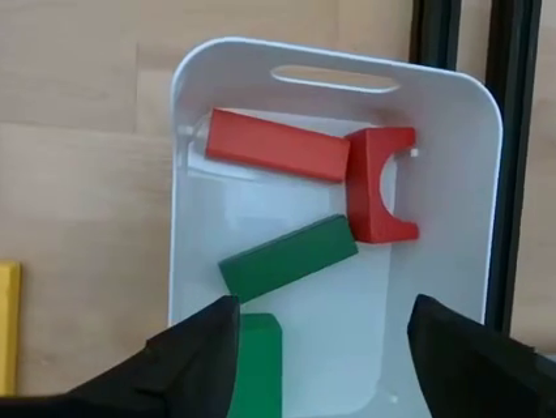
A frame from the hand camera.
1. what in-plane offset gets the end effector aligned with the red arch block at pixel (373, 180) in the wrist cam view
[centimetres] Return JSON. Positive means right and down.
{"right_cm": 3.3, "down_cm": -0.5}
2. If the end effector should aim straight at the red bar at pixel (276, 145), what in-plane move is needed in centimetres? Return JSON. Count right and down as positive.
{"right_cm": -1.8, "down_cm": -2.2}
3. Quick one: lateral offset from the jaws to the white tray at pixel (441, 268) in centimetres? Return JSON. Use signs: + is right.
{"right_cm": 6.7}
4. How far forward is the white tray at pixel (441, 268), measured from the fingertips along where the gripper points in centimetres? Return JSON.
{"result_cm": 10.1}
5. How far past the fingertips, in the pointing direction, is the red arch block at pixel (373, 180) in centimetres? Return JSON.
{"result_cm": 12.2}
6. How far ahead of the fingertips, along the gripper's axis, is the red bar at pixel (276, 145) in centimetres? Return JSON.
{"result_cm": 13.1}
